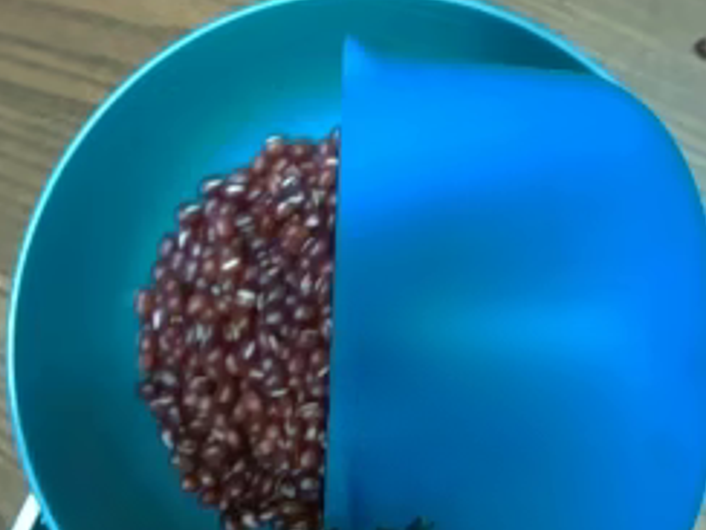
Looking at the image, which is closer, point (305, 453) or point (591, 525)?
point (591, 525)

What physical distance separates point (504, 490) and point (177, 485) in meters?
0.172

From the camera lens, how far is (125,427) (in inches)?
10.02

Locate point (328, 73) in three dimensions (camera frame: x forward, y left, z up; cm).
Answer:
(25.4, 0.7, 5.2)

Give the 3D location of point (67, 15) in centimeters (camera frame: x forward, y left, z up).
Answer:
(33.9, 10.3, 9.0)

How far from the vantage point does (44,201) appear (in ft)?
0.731

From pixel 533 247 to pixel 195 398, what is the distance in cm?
16.9

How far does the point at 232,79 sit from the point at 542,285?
155mm

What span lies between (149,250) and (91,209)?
30 mm

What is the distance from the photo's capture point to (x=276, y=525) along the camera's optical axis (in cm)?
25.5

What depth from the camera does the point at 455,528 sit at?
0.341 feet

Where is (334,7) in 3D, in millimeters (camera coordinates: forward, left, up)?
(227, 5, 63)

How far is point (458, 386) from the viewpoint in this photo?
105 mm

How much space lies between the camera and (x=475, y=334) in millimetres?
106

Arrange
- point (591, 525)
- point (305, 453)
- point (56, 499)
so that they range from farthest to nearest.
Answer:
point (305, 453), point (56, 499), point (591, 525)

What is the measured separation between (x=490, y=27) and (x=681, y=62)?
0.125 meters

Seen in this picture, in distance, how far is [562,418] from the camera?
106mm

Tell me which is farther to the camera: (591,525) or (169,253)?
(169,253)

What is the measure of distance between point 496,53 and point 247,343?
0.102 meters

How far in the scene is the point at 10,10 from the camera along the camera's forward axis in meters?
0.341

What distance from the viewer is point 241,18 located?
0.735ft

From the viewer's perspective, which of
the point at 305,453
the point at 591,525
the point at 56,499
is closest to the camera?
the point at 591,525
